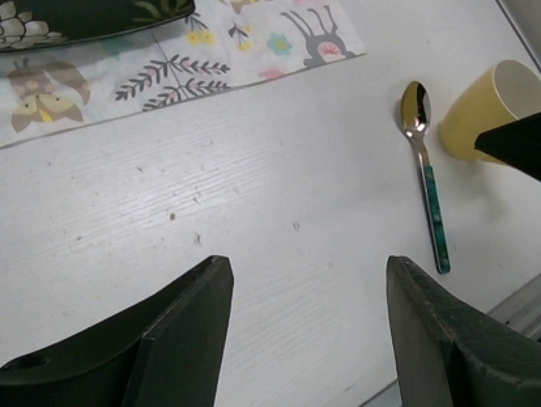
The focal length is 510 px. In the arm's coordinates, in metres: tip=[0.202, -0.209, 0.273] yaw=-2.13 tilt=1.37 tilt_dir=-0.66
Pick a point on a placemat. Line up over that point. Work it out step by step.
Placemat: pixel (268, 18)
Where the gripper would land: (158, 378)
Offset right in the picture ≈ 0.058 m
Offset up in the picture ≈ 0.356 m
Picture right, in the arm's axes = (cos(yaw), sin(yaw)) = (cos(-2.13), sin(-2.13)) = (-0.531, -0.848)
Picture up, in the arm's axes = (-sin(yaw), cos(yaw)) = (0.848, -0.531)
Move = offset right × picture right + offset up × picture up = 0.058 × (-0.531, -0.848) + 0.356 × (0.848, -0.531) = (0.271, -0.238) m
New position = tip + move = (0.202, -0.209) + (0.271, -0.238) = (0.473, -0.447) m
Length of the move = √(0.271² + (-0.238)²) = 0.361 m
Lined up already (within 0.02 m)? 0.361 ≥ 0.02, so no
